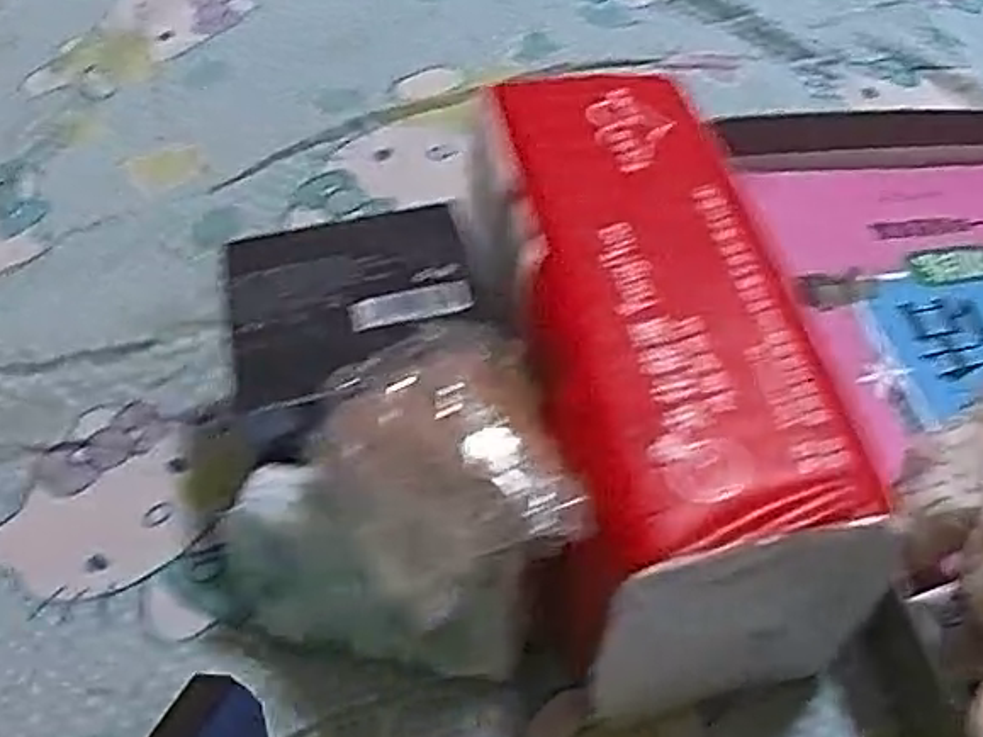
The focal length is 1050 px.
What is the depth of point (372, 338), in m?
0.272
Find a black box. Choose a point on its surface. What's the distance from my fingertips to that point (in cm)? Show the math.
Where the fingertips would meet: pixel (633, 676), depth ≈ 13.1 cm
Black box: pixel (328, 294), depth ≈ 28.2 cm
Forward = object depth - fingertip depth = 28.2 - 13.1 = 15.1 cm
Right of the fingertips ≈ -8.5 cm
Down from the fingertips ≈ -6.6 cm
Straight-line distance = sqrt(forward^2 + right^2 + down^2) = sqrt(15.1^2 + (-8.5)^2 + (-6.6)^2) = 18.5 cm
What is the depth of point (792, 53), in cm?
50.0
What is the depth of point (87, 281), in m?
0.346
